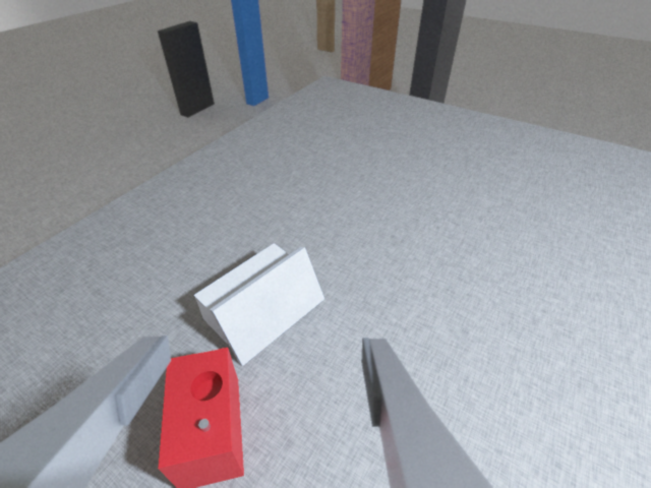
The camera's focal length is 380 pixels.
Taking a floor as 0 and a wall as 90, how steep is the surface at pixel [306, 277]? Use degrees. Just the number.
65
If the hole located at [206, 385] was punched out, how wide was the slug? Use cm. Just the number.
2.8
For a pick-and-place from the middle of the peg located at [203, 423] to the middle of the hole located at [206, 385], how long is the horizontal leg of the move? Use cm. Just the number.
3.6
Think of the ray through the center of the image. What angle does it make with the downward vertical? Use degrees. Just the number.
46
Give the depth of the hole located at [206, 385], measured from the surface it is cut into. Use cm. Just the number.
1.6
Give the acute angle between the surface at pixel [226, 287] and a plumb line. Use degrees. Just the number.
90
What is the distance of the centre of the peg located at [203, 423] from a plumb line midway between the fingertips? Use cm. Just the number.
9.3
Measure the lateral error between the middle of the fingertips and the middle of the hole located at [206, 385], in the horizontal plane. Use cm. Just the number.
12.2
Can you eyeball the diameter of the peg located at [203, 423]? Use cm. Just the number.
0.8
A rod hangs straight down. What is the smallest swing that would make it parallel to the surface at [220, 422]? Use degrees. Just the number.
90
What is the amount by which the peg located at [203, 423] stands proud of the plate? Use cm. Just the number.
0.7
